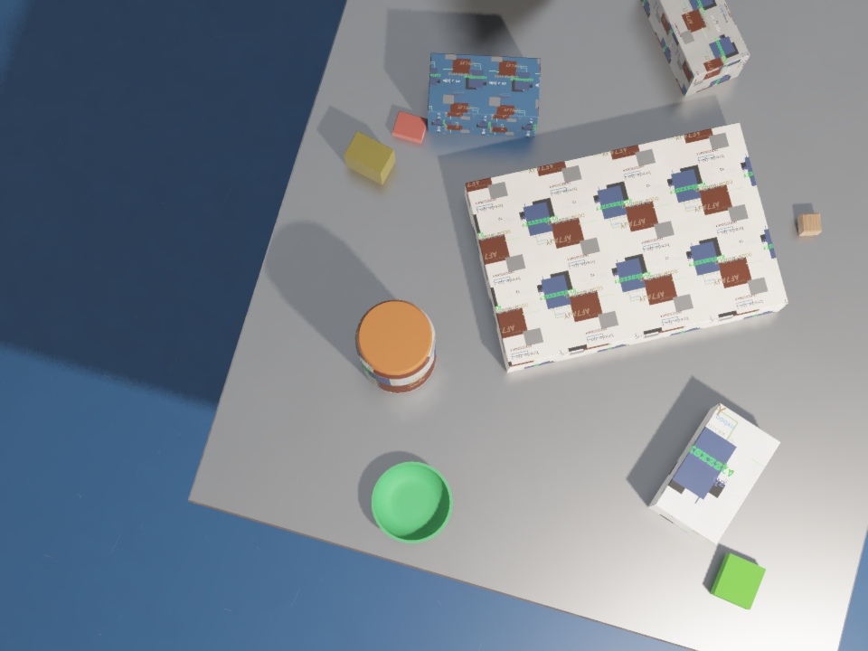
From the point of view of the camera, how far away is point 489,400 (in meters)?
1.69

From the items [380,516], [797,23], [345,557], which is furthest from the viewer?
[345,557]

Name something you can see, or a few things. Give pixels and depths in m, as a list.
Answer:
- jar (396,345): 1.547 m

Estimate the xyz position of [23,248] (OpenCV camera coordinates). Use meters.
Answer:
(-0.642, -0.121, 2.366)

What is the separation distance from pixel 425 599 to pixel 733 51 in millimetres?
995

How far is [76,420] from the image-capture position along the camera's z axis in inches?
91.36

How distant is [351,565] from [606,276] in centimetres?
81.5

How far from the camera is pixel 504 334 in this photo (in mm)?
1646

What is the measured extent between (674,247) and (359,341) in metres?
0.37

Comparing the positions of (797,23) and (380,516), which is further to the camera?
(797,23)

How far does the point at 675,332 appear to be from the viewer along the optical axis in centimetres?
167.8

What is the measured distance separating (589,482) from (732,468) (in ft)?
0.53

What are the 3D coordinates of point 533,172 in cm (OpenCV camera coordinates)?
(11.1, -17.0, 167.6)

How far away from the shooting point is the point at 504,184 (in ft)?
5.49

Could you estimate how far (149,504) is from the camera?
90.52 inches

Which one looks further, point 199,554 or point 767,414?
point 199,554

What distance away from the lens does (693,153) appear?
66.09 inches

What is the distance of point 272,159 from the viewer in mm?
2387
